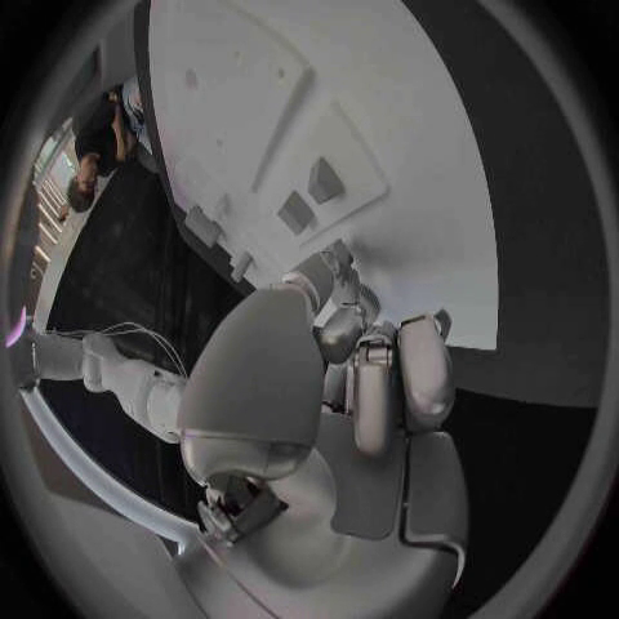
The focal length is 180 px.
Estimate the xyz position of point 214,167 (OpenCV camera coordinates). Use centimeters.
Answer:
(-9.7, -11.5, 13.9)

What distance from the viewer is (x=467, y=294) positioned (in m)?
0.101

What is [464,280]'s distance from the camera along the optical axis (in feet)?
0.310

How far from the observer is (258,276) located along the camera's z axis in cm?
33.1

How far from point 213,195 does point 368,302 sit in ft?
0.690

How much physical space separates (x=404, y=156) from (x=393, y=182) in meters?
0.014

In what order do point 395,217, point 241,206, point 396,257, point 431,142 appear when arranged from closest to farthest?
point 431,142, point 395,217, point 396,257, point 241,206

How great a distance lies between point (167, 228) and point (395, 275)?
2.152 m

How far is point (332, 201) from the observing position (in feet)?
0.344

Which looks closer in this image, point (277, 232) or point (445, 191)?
point (445, 191)

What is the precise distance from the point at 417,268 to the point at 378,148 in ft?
0.246

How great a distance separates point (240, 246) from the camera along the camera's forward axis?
275 millimetres

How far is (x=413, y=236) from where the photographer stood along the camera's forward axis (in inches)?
3.87

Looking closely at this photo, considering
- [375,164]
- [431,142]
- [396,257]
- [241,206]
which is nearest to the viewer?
[431,142]

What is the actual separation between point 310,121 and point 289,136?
0.062 ft

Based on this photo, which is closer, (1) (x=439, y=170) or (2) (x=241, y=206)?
(1) (x=439, y=170)

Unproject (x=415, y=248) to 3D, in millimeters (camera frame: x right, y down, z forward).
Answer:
(69, -33, 104)

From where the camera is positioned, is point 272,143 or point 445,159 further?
point 272,143

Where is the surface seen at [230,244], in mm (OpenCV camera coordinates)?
(-148, -96, 292)

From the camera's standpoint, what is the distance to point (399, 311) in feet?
0.558

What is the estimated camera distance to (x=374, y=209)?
3.95 inches

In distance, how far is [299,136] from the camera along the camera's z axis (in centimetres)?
8.6

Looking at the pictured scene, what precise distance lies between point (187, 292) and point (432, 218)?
2.010 metres
